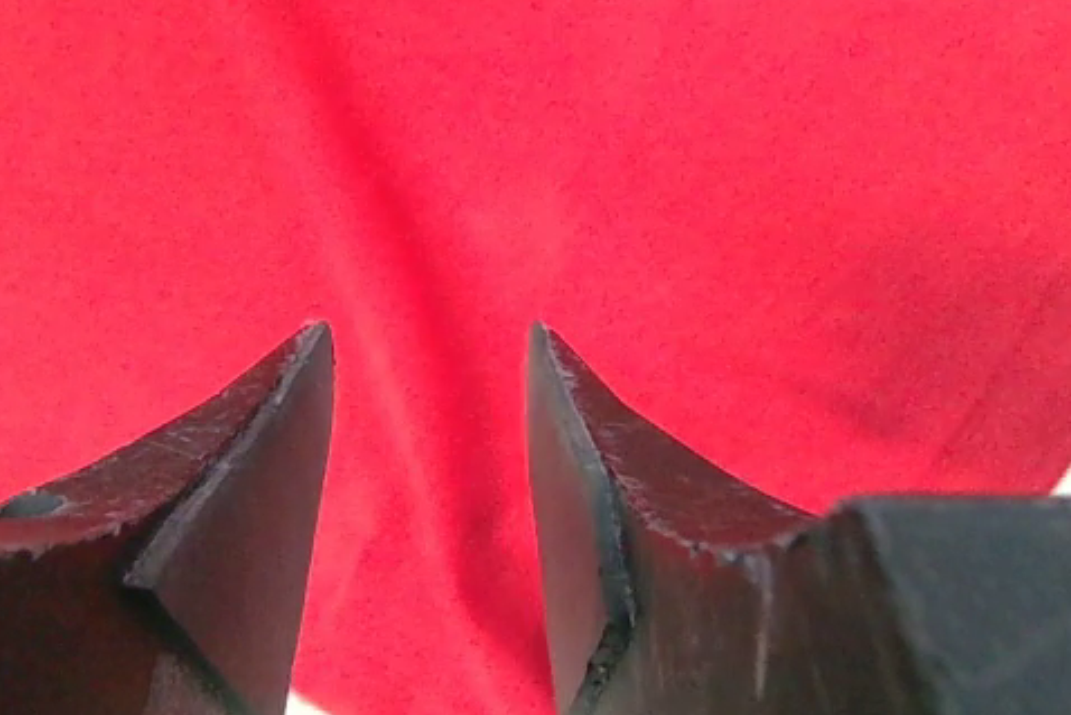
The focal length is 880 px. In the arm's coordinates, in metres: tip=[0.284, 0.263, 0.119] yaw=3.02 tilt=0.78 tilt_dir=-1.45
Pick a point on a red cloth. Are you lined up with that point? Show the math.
Red cloth: pixel (711, 41)
Going straight down, the gripper lands at: (527, 259)
Error right in the picture ~ 0.049 m
Error up in the picture ~ 0.059 m
Picture right, in the arm's axes = (cos(yaw), sin(yaw)) = (cos(3.02), sin(3.02)) = (-0.993, 0.121)
Picture up, in the arm's axes = (-sin(yaw), cos(yaw)) = (-0.121, -0.993)
Move = error right * picture right + error up * picture up = 0.049 * (-0.993, 0.121) + 0.059 * (-0.121, -0.993) = (-0.056, -0.053) m
Target = tip + move = (0.284, 0.263) + (-0.056, -0.053) = (0.228, 0.210) m
Length of the move = sqrt((-0.056)**2 + (-0.053)**2) = 0.077 m
Lined up (within 0.02 m)? 0.077 >= 0.02, so no
